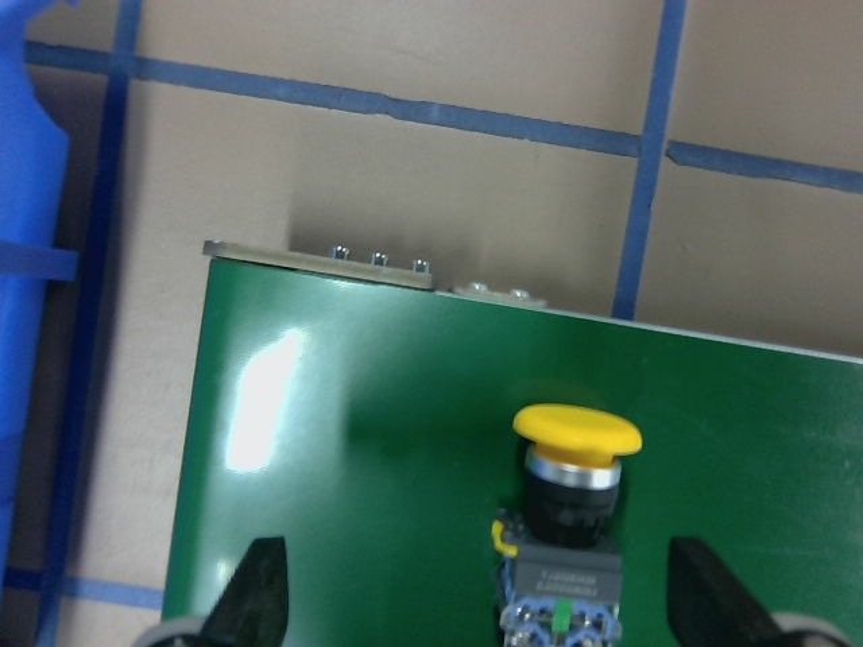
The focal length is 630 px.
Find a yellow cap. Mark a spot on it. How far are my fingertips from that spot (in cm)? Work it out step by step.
Where the fingertips would meet: pixel (483, 550), depth ≈ 16.0 cm
Yellow cap: pixel (571, 434), depth ≈ 21.0 cm
Forward = object depth - fingertip depth = 21.0 - 16.0 = 5.0 cm
Right of the fingertips ≈ 3.3 cm
Down from the fingertips ≈ -2.1 cm
Straight-line distance = √(forward² + right² + down²) = √(5.0² + 3.3² + (-2.1)²) = 6.3 cm
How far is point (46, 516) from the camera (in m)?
0.29
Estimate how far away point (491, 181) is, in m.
0.28
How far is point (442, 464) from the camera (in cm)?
21.8
